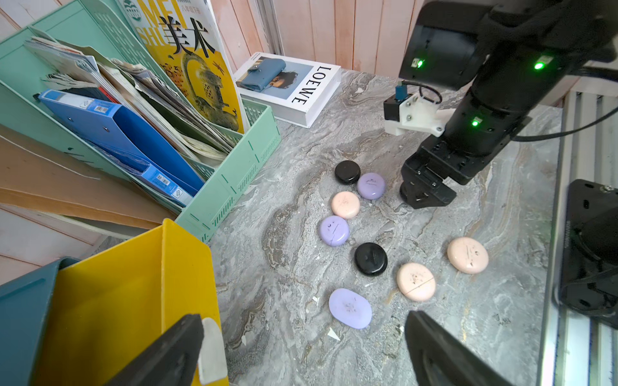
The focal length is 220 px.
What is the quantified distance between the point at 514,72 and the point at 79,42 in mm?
584

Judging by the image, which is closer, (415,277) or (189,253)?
(189,253)

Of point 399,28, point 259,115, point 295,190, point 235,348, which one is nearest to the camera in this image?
point 235,348

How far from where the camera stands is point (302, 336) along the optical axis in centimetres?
31.0

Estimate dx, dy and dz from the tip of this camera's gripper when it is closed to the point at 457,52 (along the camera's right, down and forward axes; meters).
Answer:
(0.129, -0.163, 0.085)

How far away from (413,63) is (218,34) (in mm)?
301

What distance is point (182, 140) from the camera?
362 mm

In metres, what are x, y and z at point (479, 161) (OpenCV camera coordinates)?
(0.198, -0.038, 0.244)

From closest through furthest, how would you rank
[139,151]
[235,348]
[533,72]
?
[533,72]
[139,151]
[235,348]

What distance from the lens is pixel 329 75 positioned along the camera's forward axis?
523 mm

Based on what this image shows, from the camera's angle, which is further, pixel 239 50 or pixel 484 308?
pixel 239 50

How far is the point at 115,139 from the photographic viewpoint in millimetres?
282

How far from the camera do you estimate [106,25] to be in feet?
1.16

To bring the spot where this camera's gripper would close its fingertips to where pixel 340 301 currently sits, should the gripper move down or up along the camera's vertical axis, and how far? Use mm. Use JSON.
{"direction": "down", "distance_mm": 85}

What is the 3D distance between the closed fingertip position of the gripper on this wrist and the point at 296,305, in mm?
257

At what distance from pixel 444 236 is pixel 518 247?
97 millimetres

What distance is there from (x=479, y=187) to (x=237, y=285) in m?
0.44

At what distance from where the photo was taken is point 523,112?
19.3cm

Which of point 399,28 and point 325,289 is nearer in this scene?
point 325,289

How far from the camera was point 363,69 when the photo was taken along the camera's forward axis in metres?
0.62

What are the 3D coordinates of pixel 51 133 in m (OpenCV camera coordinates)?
(-0.410, -0.098, 0.351)

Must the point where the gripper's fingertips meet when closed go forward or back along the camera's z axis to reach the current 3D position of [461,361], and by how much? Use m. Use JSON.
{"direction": "back", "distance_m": 0.027}

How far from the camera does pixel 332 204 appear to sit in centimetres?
38.4

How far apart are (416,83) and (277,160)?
31.4cm

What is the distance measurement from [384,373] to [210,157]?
1.429ft

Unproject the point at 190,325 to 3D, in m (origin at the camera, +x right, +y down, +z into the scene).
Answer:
(-0.045, 0.048, 0.087)

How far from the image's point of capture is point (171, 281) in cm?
15.1
